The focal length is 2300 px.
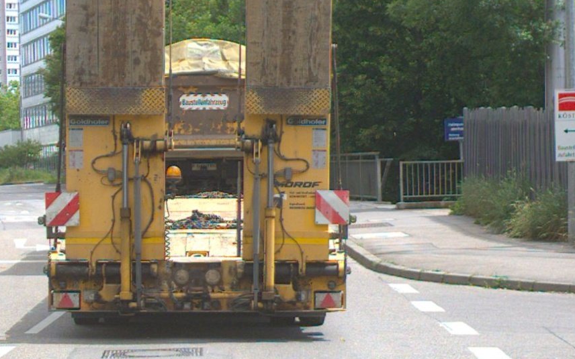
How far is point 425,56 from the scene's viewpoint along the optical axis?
2373 inches

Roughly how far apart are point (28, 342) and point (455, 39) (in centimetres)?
3728

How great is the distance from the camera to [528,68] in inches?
2111

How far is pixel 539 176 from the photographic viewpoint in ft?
118

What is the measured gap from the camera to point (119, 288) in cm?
1906

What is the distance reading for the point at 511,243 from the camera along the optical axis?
109 feet

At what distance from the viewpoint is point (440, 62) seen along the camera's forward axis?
60.2 m

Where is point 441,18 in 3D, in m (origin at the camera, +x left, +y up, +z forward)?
(-3.64, 3.80, 54.74)

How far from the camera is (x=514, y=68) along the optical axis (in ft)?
176

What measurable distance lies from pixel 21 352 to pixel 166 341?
1549mm

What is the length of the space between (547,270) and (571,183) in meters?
5.97

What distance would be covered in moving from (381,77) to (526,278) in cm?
3189

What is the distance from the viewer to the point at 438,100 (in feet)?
203

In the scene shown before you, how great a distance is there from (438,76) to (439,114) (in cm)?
216

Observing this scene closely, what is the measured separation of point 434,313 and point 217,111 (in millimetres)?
7738

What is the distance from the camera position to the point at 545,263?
29.3 meters

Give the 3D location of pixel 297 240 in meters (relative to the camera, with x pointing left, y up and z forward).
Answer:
(-0.08, -0.50, 18.92)

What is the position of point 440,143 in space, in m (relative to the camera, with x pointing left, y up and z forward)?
(-4.01, 0.95, 60.77)
